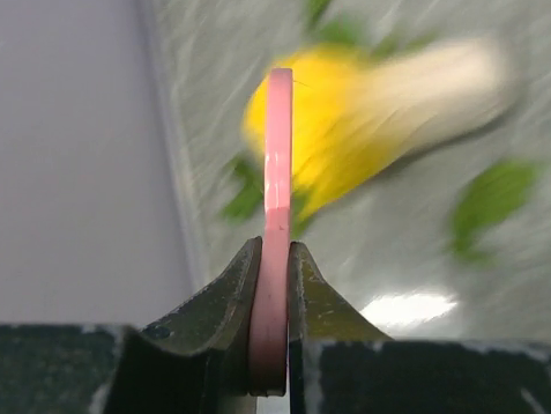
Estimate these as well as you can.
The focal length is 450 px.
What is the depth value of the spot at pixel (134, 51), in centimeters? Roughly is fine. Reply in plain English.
From the lens, the spot at pixel (134, 51) is about 52cm away.

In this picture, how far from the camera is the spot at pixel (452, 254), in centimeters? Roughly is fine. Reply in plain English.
The spot at pixel (452, 254) has a depth from the camera of 40cm.

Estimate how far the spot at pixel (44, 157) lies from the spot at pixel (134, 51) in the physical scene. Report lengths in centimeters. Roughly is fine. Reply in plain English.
The spot at pixel (134, 51) and the spot at pixel (44, 157) are 19cm apart.

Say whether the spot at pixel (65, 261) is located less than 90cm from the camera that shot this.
yes

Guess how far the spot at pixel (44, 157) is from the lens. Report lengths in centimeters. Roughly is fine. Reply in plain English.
In this image, the depth of the spot at pixel (44, 157) is roughly 39cm.

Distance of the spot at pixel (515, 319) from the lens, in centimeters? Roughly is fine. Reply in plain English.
From where the picture was taken, the spot at pixel (515, 319) is about 38cm away.

